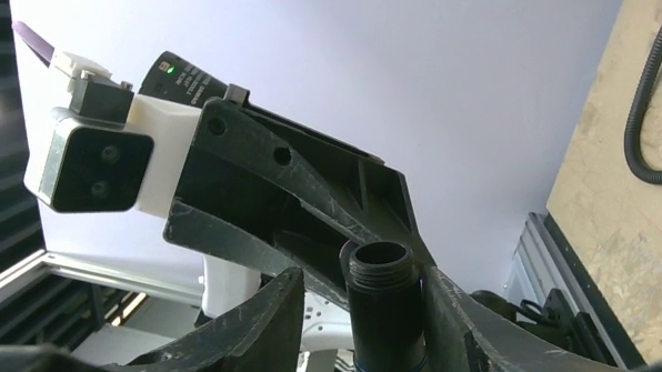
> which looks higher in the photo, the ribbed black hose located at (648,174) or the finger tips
the ribbed black hose located at (648,174)
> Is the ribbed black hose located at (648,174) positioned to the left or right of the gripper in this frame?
right
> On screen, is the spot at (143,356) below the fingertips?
yes
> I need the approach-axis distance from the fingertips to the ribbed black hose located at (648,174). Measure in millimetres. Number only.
221
